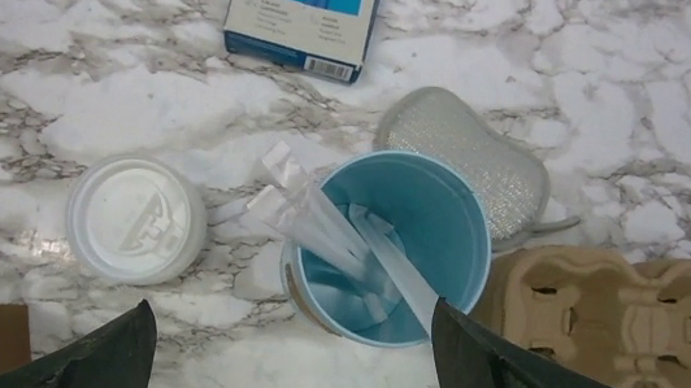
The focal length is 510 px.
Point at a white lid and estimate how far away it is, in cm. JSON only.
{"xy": [134, 212], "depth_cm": 37.0}
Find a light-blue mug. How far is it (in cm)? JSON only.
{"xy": [408, 188], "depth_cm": 33.2}
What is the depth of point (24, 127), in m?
0.404
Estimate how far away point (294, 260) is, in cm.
26.8
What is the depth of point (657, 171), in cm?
46.4
